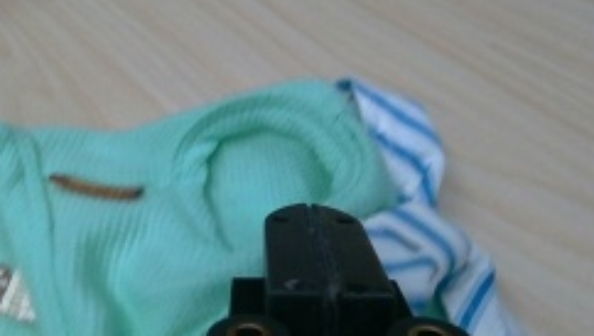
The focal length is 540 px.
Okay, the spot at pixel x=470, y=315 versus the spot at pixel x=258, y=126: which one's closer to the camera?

the spot at pixel x=470, y=315

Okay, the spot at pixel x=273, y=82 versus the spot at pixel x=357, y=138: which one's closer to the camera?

the spot at pixel x=357, y=138

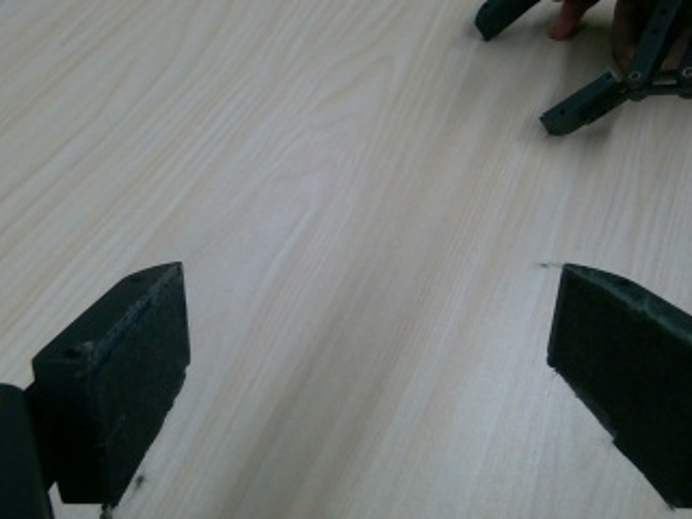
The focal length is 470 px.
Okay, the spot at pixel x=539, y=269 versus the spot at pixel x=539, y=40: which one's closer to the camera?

the spot at pixel x=539, y=269

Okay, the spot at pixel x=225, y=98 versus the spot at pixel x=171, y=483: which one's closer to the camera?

the spot at pixel x=171, y=483

